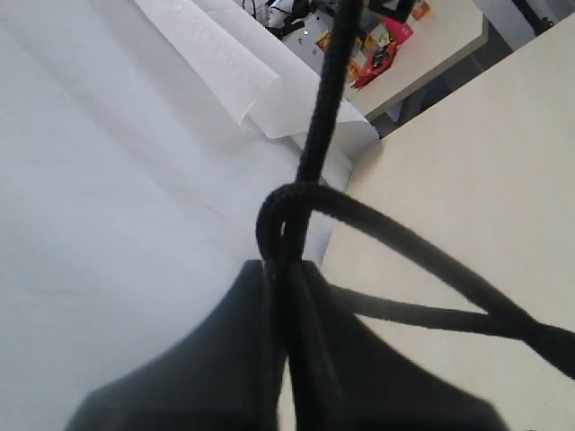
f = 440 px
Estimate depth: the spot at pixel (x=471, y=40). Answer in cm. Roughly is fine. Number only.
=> 103
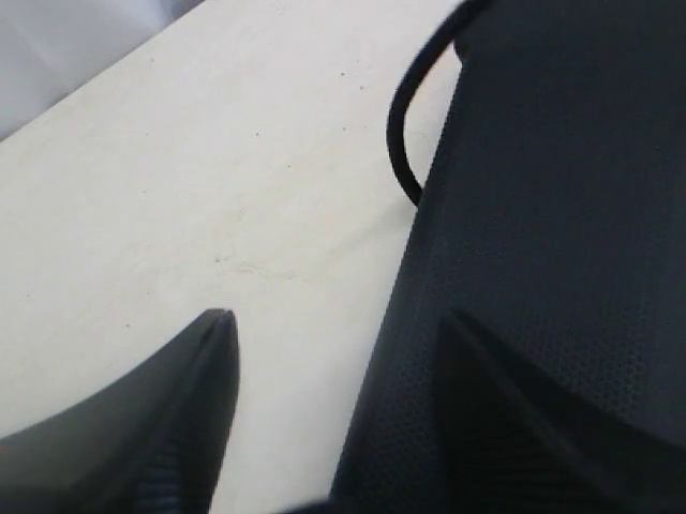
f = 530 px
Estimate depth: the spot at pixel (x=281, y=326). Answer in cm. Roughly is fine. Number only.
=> 20
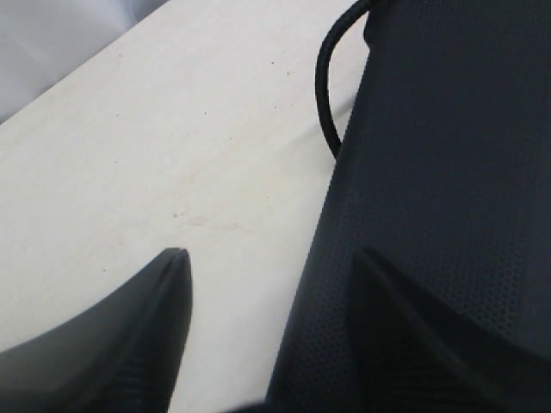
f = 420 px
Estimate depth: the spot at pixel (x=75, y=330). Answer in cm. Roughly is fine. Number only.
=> 7
